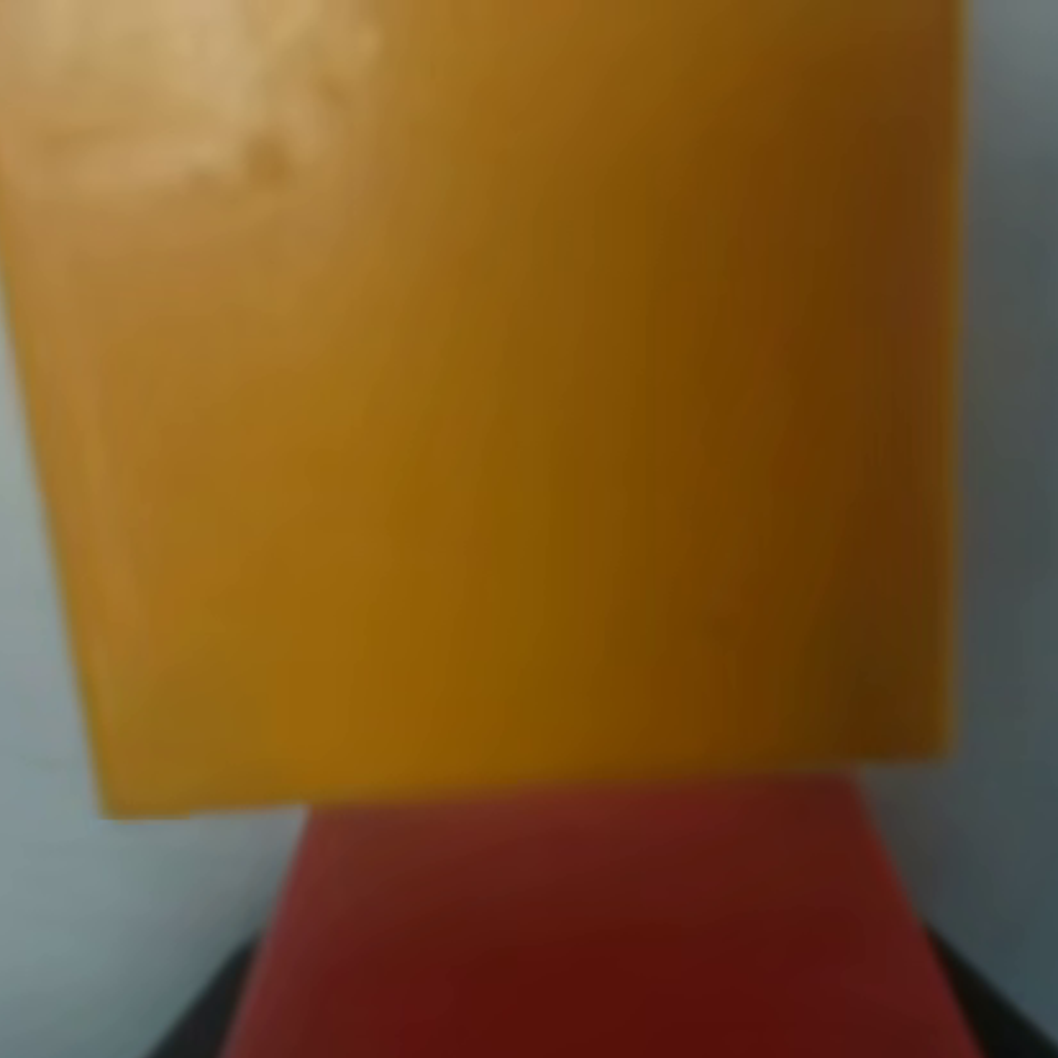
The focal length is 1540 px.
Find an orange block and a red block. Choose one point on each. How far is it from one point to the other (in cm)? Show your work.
Orange block: at (485, 352), depth ~ 6.9 cm
Red block: at (646, 1010), depth ~ 8.5 cm
Gap across the image ~ 3.4 cm
Depth gap = 8.5 - 6.9 = 1.6 cm
Straight-line distance = sqrt(gap across the image**2 + depth gap**2) = sqrt(3.4**2 + 1.6**2) = 3.8 cm
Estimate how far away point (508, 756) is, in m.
0.07
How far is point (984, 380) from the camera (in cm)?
10.2
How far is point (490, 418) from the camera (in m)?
0.07
